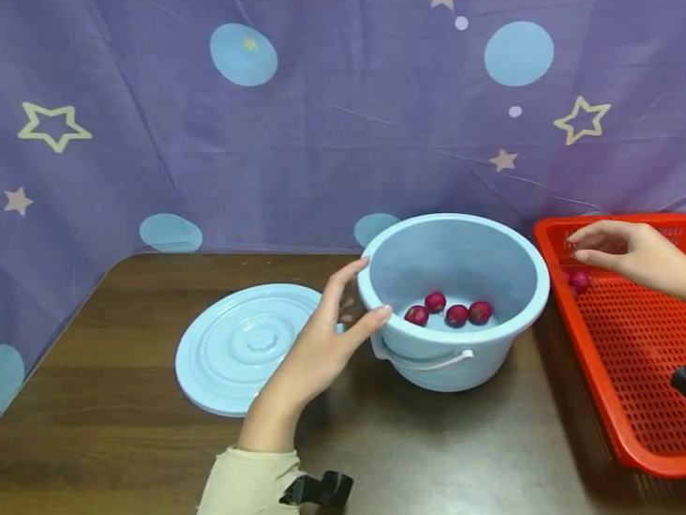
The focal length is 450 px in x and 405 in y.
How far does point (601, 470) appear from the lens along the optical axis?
434 mm

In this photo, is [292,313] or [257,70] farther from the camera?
[292,313]

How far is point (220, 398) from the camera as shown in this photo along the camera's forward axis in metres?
0.546

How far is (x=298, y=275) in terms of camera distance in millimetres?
687

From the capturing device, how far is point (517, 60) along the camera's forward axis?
1.435 ft

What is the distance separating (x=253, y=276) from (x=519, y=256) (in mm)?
400

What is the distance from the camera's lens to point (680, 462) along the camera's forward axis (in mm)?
330

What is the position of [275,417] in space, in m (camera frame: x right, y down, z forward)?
(-0.051, 0.142, 0.387)

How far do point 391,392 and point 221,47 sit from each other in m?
0.463

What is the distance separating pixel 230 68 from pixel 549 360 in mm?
529

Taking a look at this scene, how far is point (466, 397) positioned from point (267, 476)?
0.244 meters

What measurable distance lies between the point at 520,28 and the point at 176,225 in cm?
55.0

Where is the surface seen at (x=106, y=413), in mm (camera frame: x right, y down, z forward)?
(-248, 184, 552)

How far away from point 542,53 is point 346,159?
276mm

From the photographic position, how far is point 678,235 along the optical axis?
54.9 cm

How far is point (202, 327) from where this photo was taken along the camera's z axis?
593mm

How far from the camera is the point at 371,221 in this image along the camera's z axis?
653 millimetres

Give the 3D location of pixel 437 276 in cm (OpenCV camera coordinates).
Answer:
(12.3, 2.8, 57.5)

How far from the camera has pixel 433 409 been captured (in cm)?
50.1
